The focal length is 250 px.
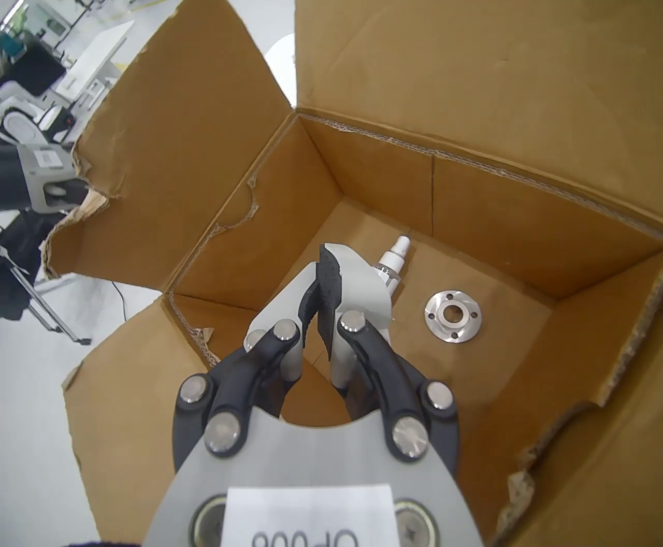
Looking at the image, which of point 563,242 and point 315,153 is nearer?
point 563,242

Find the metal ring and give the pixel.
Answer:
(452, 315)

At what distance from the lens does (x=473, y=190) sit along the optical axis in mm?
184

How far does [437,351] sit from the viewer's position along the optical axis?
0.271m

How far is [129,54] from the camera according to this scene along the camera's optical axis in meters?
2.733

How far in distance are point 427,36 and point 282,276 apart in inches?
12.23

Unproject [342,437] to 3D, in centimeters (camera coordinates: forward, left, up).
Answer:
(6.0, -0.5, -4.1)

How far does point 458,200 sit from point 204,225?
0.229m

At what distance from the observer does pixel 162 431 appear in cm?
16.2

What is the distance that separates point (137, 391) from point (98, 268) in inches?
3.79

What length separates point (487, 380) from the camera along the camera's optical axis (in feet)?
0.805

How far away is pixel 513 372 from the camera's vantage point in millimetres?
238

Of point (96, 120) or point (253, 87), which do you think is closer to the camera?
point (96, 120)

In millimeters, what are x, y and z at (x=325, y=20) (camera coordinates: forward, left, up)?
(177, -3, 187)

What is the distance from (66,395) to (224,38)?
307 mm

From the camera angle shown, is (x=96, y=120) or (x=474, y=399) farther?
(x=474, y=399)

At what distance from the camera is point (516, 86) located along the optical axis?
0.406 feet

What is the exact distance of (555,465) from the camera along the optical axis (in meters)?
0.109
